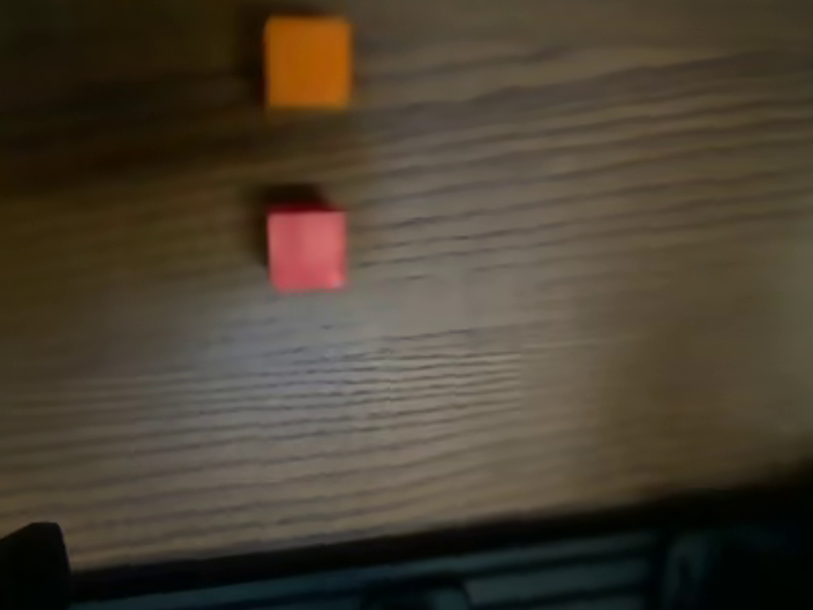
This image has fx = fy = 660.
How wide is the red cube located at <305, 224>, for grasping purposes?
2.5 cm.
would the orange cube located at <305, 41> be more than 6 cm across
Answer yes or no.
No.
